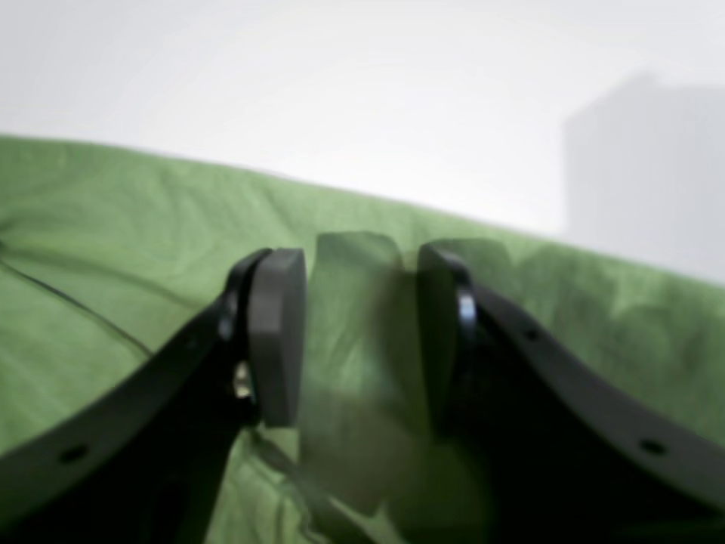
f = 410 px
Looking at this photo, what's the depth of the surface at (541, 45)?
4.4 inches
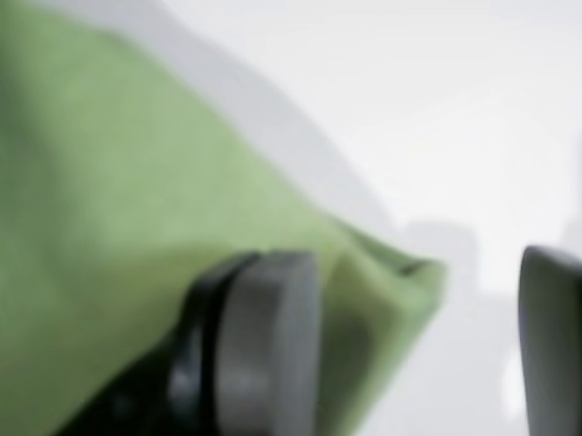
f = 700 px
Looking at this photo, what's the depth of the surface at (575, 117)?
7.0 inches
